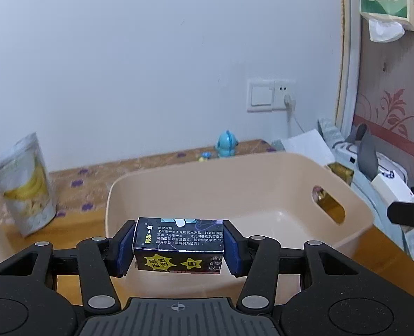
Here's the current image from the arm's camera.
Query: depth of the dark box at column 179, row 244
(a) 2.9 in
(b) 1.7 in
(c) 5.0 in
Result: (c)
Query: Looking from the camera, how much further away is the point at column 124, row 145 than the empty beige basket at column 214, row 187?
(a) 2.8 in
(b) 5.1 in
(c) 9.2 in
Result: (c)
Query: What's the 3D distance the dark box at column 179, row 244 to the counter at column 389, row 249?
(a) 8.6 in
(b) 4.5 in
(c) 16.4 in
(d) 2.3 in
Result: (c)
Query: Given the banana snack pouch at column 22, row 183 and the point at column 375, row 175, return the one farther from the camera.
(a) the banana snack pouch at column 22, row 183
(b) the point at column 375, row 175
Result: (b)
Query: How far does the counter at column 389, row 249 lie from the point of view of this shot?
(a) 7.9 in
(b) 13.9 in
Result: (b)
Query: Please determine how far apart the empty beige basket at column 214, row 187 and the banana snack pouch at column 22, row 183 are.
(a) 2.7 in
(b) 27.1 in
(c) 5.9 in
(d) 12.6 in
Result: (d)
